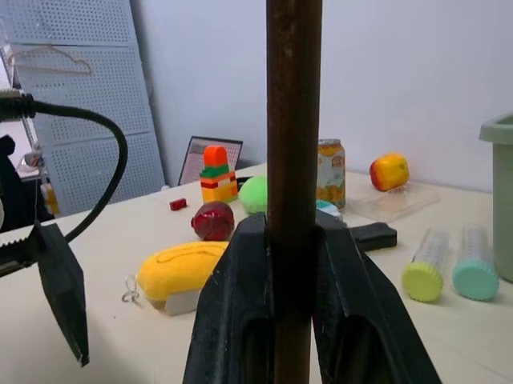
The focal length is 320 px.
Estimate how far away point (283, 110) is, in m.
0.070
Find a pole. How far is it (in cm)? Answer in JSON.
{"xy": [292, 19], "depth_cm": 6.5}
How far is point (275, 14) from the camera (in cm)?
6.6
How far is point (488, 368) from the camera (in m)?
0.225
